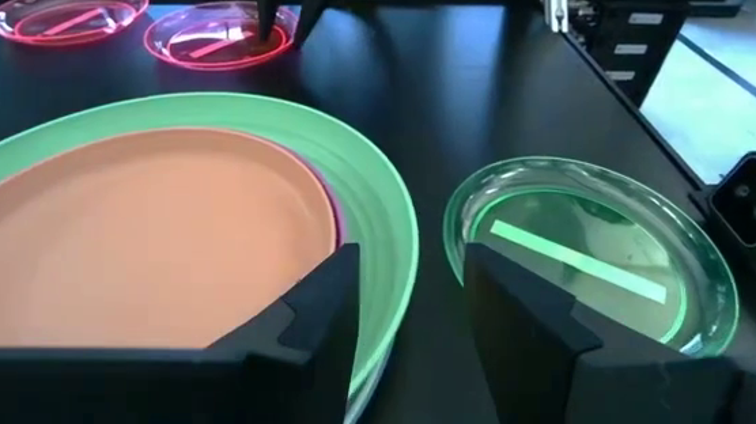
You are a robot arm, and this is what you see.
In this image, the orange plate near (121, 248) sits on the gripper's left.
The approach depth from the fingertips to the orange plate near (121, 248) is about 117 mm.
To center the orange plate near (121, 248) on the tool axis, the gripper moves 147 mm left and 60 mm down.
